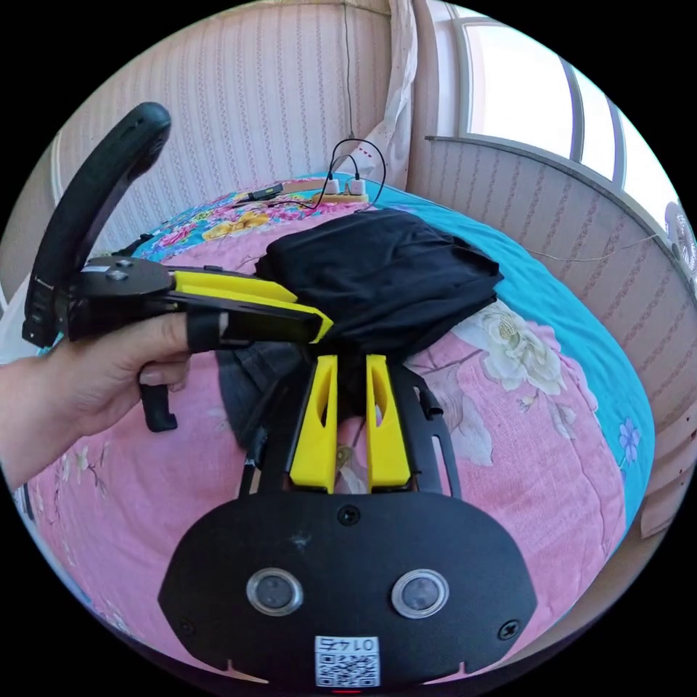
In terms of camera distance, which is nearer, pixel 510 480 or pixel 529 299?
pixel 510 480

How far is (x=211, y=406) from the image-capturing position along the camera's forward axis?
0.170 meters

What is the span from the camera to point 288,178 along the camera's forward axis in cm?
116.8

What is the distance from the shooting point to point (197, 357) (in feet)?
0.672

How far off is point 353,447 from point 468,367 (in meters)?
0.138

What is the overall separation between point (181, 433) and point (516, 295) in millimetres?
489

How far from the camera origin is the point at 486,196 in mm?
828

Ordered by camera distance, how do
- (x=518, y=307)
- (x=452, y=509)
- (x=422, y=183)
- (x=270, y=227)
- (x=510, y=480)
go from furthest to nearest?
(x=422, y=183) > (x=270, y=227) > (x=518, y=307) > (x=510, y=480) > (x=452, y=509)

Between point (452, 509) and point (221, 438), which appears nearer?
point (452, 509)

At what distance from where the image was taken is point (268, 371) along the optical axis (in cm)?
18.8

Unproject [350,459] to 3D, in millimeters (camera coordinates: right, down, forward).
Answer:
(0, 80, 144)

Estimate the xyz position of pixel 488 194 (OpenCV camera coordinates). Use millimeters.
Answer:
(820, -943, 806)

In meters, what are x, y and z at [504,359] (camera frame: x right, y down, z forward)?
(0.174, 0.006, 0.191)

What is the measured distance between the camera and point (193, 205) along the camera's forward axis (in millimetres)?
1044

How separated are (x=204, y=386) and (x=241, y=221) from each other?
0.646 metres

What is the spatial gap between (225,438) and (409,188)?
1.973 m

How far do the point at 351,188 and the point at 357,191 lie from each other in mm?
27

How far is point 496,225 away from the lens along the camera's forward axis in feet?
2.861

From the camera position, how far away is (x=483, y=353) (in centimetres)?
19.8

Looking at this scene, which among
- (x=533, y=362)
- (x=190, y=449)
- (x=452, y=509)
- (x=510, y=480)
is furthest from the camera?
(x=533, y=362)

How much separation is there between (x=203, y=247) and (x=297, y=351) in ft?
1.703

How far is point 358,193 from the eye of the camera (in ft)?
1.894

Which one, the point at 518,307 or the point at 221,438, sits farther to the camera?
the point at 518,307
